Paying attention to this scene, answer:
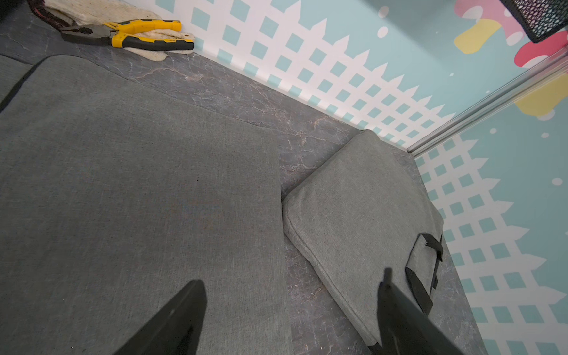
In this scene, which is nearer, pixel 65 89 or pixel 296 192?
pixel 65 89

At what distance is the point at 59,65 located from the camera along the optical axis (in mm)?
247

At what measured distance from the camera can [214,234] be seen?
0.254 metres

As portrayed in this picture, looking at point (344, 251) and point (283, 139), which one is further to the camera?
point (283, 139)

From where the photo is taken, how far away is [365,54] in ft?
1.609

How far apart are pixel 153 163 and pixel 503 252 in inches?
29.31

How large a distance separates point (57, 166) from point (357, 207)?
0.415 meters

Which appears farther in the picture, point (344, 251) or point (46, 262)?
point (344, 251)

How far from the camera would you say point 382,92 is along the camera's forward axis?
575 mm

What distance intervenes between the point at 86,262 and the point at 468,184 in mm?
802

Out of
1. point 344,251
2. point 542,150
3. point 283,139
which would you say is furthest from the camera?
point 542,150

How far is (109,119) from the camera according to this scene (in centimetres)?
25.2

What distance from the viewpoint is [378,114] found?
2.100 ft

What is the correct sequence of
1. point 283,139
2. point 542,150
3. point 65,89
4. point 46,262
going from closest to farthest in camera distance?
point 46,262
point 65,89
point 283,139
point 542,150

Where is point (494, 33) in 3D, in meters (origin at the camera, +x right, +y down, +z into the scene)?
(0.457, -0.294, 0.458)

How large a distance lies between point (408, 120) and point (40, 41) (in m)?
0.798

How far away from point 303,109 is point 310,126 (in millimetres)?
46

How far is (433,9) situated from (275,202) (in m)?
0.475

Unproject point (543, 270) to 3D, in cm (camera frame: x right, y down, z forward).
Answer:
(54.6, 18.4, 45.4)

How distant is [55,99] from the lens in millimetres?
233

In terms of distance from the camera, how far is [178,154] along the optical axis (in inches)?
10.85

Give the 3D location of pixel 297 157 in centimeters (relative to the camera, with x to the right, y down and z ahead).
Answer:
(2.7, -3.7, 44.0)

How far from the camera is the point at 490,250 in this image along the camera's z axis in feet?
1.769
